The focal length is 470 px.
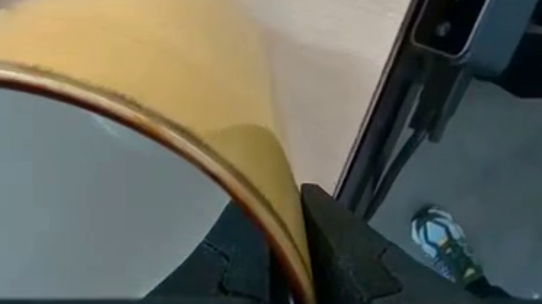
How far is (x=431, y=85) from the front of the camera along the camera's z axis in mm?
244

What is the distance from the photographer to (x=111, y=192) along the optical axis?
4.86 inches

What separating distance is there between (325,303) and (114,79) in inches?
1.89

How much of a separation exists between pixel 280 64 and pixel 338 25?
1.21 inches

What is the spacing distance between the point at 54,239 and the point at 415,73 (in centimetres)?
20.0

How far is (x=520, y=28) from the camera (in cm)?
21.4

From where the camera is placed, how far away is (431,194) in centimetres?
131.4

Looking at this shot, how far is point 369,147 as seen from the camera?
281 mm

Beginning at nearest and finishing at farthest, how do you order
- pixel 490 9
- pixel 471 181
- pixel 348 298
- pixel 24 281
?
pixel 348 298, pixel 24 281, pixel 490 9, pixel 471 181

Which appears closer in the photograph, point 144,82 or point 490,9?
point 144,82

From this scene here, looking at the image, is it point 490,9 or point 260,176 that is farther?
point 490,9

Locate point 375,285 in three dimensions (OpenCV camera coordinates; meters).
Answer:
(0.014, 0.018, 0.064)

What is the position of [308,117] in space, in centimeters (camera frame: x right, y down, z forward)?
(1.7, -1.6, 21.7)

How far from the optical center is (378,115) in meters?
0.275

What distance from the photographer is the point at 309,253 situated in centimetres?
8.4

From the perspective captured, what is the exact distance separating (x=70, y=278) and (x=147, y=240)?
0.073ft

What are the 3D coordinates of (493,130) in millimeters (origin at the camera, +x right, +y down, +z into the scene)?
(585, -59, 1275)

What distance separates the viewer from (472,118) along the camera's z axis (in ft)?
4.102

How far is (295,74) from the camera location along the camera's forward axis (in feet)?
0.683

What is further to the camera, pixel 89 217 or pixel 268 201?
pixel 89 217

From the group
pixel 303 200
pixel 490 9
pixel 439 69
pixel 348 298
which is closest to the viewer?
pixel 348 298

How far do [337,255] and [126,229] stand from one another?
71 mm
